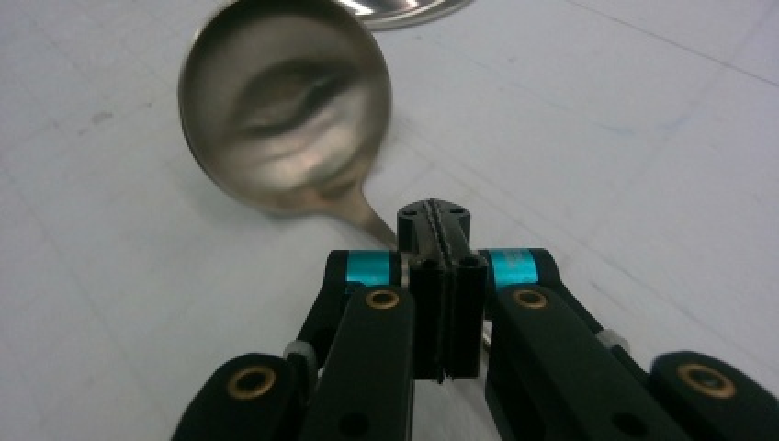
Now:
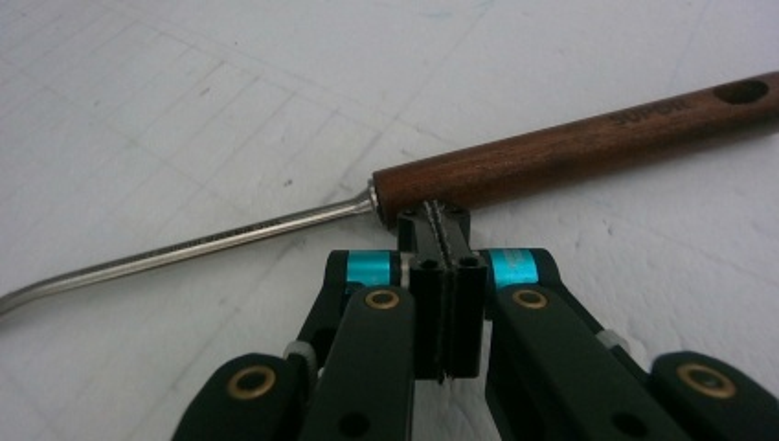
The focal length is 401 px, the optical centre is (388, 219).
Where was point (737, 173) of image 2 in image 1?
out of view
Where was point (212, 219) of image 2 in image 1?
hidden
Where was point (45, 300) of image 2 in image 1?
hidden
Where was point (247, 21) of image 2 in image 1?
[418, 98]
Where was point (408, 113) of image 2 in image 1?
[596, 239]
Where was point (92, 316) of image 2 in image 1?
hidden
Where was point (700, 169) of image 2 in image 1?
out of view
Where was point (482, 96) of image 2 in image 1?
[674, 235]
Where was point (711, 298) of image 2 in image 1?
out of view
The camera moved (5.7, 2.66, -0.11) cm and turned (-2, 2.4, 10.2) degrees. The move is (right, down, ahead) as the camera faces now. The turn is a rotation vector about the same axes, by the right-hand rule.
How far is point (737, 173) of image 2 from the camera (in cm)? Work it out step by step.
Match in image 1: out of view, so can't triangulate
Depth ≈ 11.4 cm
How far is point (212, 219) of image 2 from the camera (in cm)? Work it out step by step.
Match in image 1: hidden, so can't triangulate
Depth ≈ 12.4 cm
